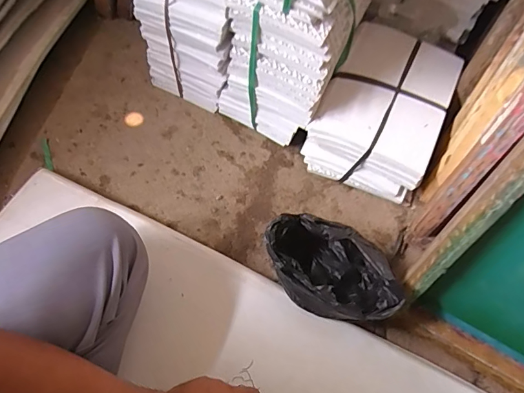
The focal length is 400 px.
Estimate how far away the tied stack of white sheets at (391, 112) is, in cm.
72.4
